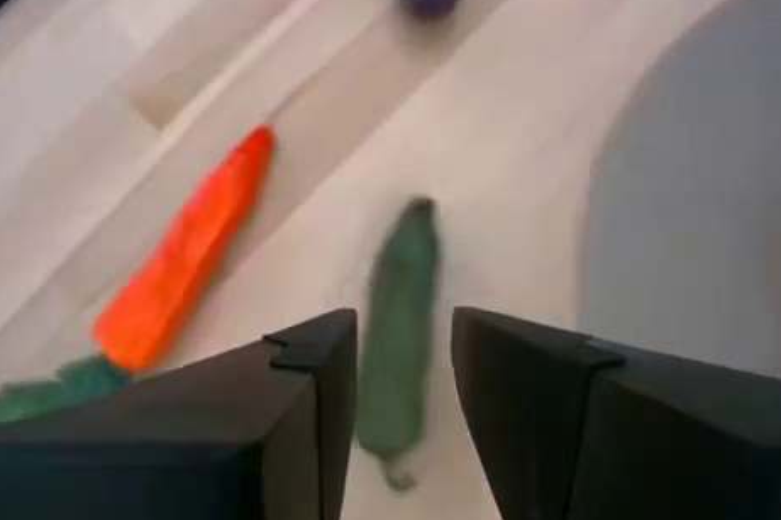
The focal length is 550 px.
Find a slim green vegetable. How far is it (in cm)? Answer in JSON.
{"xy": [397, 341], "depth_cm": 25.3}
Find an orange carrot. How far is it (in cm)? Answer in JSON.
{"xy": [183, 256], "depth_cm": 26.9}
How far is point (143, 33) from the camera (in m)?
0.32
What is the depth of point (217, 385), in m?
0.06
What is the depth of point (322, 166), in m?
0.30
